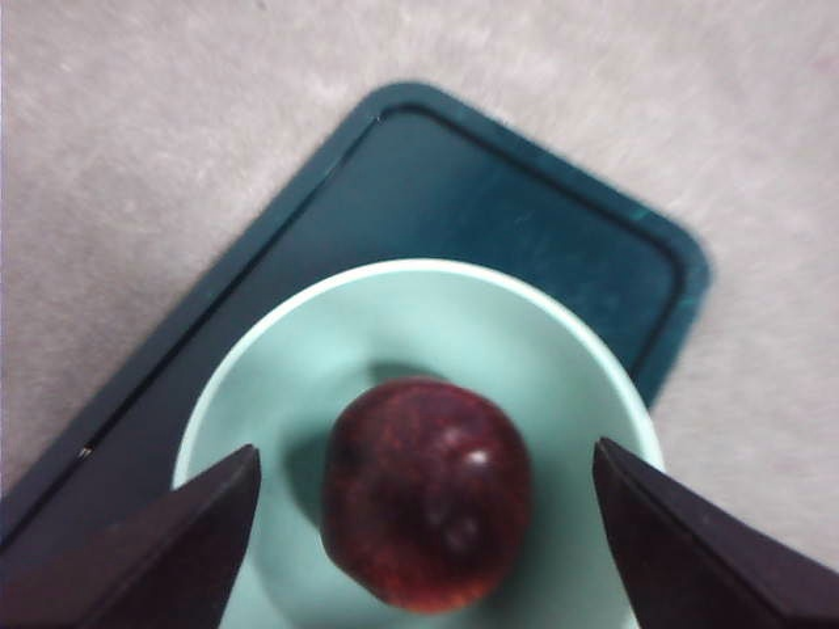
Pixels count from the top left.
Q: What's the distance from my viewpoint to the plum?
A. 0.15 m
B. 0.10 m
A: A
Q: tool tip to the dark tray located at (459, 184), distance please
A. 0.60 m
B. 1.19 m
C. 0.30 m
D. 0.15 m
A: D
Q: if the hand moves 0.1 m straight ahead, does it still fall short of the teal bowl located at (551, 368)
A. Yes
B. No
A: B
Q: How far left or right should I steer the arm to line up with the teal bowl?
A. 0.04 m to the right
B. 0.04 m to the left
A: A
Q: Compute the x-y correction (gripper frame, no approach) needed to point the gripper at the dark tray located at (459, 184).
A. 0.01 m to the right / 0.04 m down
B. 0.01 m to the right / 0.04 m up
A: B
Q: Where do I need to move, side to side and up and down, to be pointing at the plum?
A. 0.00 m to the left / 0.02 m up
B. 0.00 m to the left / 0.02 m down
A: B
